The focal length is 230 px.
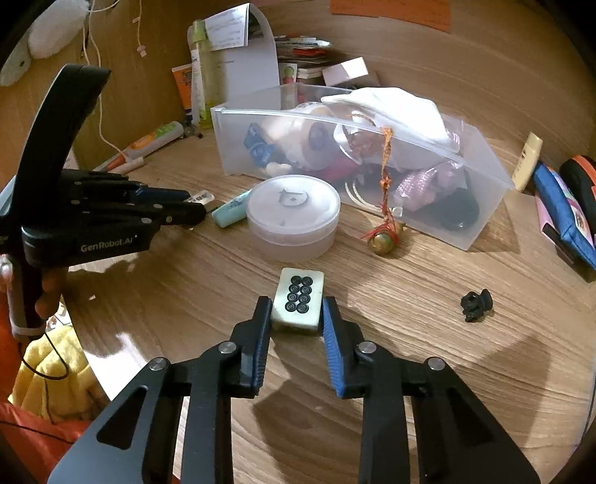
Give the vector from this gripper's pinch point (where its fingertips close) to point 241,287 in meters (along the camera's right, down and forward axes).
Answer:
(-0.034, -0.011, 0.012)

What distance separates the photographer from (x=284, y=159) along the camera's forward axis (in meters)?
0.191

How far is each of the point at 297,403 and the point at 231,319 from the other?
6.1cm

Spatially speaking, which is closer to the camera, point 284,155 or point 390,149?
point 390,149

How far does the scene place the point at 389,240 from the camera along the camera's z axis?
0.146m

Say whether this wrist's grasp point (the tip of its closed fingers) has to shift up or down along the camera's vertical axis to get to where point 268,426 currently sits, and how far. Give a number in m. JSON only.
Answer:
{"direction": "down", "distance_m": 0.049}

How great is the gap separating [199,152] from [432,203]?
29.3cm

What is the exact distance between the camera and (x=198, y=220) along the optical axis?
181 mm

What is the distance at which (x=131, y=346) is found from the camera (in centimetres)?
11.0

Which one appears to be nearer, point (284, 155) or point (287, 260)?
point (287, 260)

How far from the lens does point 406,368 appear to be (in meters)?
0.066

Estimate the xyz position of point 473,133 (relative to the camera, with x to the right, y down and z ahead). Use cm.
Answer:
(21.5, -13.7, 18.8)

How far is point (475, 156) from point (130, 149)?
48.6cm

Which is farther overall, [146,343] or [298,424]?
[146,343]

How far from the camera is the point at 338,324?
0.091 metres

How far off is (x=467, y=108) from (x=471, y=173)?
275mm

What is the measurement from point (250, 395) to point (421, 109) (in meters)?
0.181

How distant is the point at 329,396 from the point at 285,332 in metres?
0.042

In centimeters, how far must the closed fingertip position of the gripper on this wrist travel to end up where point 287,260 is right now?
3.7

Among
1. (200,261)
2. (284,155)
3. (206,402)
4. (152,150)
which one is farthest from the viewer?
(152,150)

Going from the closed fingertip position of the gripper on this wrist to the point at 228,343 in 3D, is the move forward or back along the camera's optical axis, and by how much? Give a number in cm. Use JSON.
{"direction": "back", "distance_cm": 5.2}

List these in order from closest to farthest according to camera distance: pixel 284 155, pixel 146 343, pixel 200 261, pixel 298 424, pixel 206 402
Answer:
pixel 206 402 → pixel 298 424 → pixel 146 343 → pixel 200 261 → pixel 284 155

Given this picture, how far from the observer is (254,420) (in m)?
0.088

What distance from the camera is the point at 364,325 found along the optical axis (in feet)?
0.401

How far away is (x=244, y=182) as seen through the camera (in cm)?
22.4

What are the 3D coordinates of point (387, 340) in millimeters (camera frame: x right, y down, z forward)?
(52, 52, 115)

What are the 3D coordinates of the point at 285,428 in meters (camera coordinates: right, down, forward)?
(-0.004, 0.086, 0.085)
